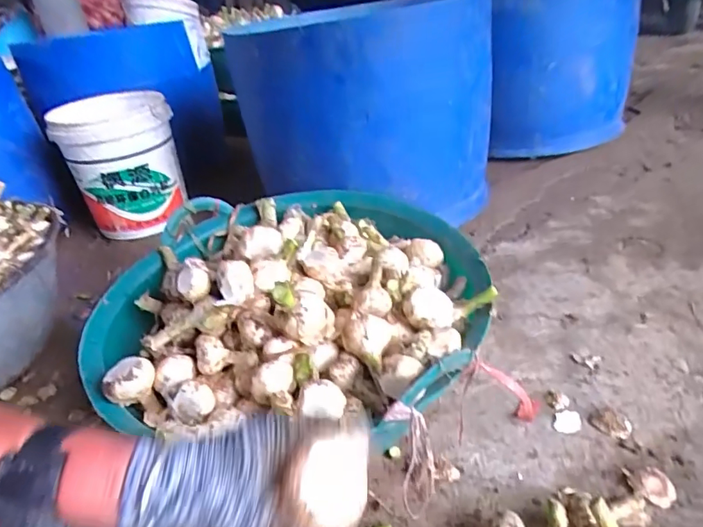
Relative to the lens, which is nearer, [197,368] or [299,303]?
[299,303]

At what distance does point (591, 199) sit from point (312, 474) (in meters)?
1.20

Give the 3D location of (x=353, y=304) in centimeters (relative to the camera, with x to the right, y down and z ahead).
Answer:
(0.3, 5.1, 61.9)

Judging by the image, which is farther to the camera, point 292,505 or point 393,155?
point 393,155

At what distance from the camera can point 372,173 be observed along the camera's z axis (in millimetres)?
1292

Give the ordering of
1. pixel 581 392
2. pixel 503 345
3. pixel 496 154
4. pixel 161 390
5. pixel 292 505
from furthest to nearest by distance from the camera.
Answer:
pixel 496 154
pixel 503 345
pixel 581 392
pixel 161 390
pixel 292 505

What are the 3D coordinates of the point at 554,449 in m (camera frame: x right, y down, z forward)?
(0.265, 0.244, 0.643)

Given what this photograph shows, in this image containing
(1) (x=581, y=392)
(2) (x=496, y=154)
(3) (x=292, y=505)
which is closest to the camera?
(3) (x=292, y=505)

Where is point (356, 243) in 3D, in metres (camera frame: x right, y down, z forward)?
(0.007, -0.031, 0.743)

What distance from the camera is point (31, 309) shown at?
0.88 metres

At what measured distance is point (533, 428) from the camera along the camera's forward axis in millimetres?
674

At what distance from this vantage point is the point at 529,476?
612 mm

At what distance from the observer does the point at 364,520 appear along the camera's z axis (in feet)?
1.93

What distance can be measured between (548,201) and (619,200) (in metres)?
0.17

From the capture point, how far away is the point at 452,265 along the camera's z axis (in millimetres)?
748

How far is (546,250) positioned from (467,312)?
0.52 metres

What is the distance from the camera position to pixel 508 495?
1.958 feet

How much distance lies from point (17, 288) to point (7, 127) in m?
0.71

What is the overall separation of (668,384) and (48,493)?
76.7 cm

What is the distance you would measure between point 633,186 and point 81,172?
1433 millimetres

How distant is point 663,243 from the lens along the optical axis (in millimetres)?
1049

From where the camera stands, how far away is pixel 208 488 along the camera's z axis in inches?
11.05
